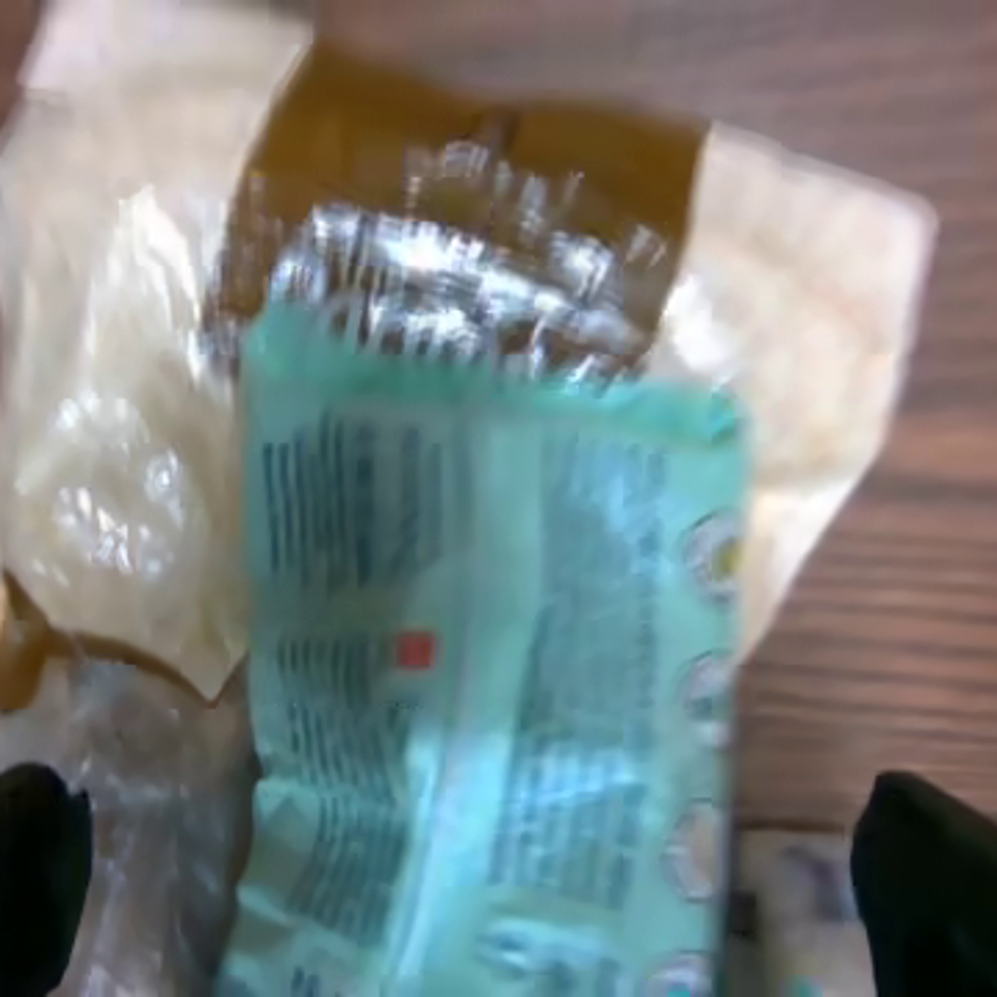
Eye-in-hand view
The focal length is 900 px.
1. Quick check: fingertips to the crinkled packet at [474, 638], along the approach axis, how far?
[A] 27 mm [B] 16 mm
A
